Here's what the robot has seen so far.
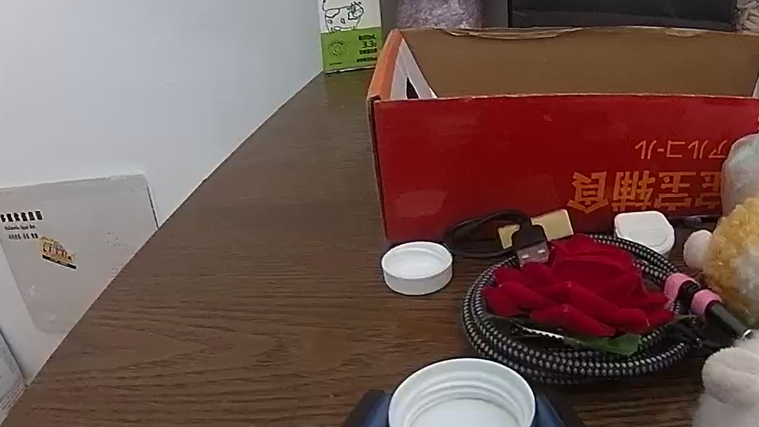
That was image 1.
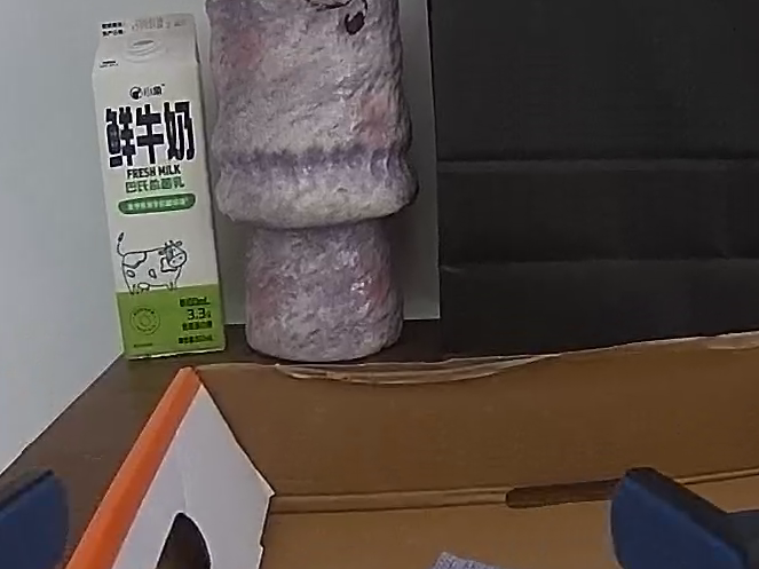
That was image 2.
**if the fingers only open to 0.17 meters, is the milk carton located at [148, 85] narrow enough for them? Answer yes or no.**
Yes

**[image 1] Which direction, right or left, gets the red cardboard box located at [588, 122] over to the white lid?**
Left

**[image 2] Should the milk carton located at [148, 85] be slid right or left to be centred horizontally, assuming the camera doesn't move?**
Right

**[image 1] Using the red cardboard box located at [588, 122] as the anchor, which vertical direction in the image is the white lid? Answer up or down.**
Down

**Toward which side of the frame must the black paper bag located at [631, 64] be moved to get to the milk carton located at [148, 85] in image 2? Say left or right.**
Left

